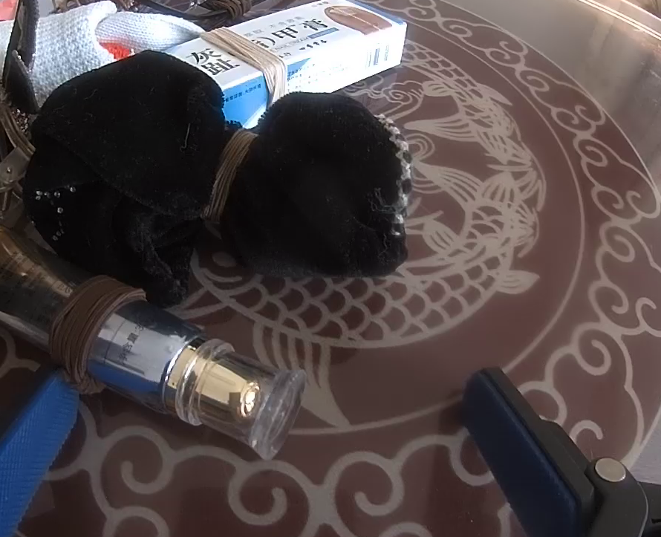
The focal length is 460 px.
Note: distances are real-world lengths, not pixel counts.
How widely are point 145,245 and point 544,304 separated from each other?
121 millimetres

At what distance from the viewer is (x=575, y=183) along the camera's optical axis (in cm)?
17.2

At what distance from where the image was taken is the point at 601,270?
149mm

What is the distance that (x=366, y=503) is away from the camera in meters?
0.102

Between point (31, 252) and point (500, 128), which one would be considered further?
point (500, 128)

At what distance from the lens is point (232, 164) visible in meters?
0.108

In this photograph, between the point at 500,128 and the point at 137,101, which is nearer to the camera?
the point at 137,101

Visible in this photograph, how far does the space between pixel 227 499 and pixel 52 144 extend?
0.311 feet

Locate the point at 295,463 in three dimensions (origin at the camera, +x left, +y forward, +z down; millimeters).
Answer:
(8, 105, 48)

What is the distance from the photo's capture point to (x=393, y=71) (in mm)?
198

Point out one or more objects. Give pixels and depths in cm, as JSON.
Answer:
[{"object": "bottle", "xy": [141, 345], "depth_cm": 9.1}, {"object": "tabletop", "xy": [593, 143], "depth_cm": 19.0}, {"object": "blue box", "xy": [298, 47], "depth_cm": 15.8}]

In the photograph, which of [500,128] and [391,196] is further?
[500,128]

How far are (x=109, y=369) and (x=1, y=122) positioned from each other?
0.263ft

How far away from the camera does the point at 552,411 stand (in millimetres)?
119

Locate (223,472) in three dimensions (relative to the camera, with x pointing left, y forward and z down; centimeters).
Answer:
(2.5, 10.2, 5.0)

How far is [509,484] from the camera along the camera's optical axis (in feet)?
0.288

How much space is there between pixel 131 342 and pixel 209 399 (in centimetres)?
2.1

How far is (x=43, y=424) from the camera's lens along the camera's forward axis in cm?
8.2
